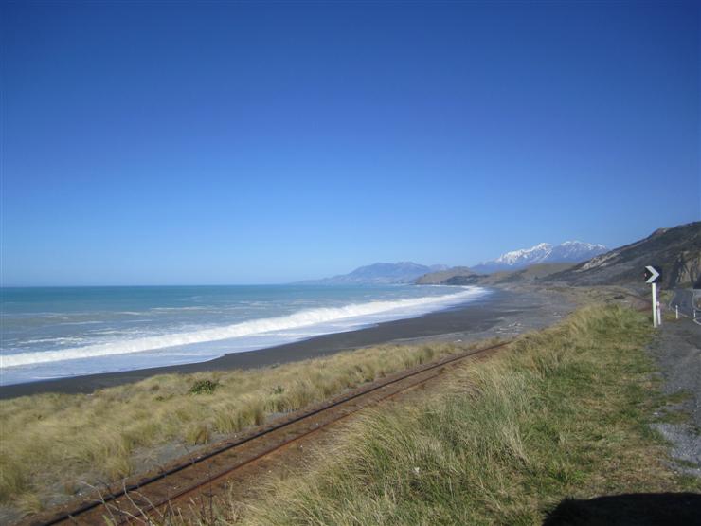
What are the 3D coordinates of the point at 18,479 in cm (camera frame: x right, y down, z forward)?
(-523, 340, 717)

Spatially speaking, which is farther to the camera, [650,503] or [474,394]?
[474,394]

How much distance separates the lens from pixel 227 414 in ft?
31.8

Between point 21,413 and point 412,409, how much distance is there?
42.1 ft

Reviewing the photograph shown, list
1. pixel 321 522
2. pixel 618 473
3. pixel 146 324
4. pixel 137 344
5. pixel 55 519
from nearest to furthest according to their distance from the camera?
pixel 321 522
pixel 618 473
pixel 55 519
pixel 137 344
pixel 146 324

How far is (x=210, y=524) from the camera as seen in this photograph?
4285 millimetres

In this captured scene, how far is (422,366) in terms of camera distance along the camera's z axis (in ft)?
49.7

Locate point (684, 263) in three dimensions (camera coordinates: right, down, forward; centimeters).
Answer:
(4316, 0, 5884)

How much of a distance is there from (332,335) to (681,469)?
28253mm

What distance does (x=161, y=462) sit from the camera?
773 centimetres

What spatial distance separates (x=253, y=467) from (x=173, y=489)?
1.12 m

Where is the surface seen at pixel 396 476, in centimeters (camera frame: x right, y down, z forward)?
(46, 216, 461)

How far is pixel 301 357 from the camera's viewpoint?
76.0 ft

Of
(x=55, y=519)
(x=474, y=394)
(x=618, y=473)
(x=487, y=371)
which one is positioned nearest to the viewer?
(x=618, y=473)

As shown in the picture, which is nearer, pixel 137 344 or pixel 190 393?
pixel 190 393

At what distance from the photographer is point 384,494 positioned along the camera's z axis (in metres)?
4.11

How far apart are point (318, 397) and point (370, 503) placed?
7.92 metres

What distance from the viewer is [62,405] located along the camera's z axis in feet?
47.3

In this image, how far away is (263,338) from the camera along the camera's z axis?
32750 mm

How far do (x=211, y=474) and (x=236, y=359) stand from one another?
1784 centimetres

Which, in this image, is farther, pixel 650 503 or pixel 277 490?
pixel 277 490

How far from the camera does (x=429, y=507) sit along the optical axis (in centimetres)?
403

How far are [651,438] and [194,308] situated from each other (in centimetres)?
6351
